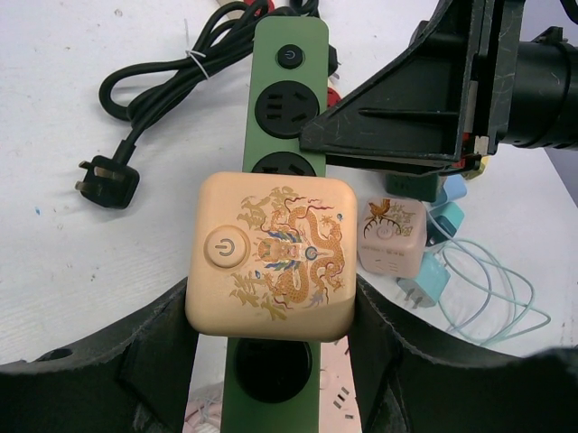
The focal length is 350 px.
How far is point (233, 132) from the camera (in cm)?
35.5
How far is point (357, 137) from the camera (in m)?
0.185
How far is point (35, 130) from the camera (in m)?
0.276
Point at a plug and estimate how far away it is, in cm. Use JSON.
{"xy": [109, 184], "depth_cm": 26.4}
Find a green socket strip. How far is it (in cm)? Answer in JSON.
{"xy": [292, 44], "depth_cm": 19.8}
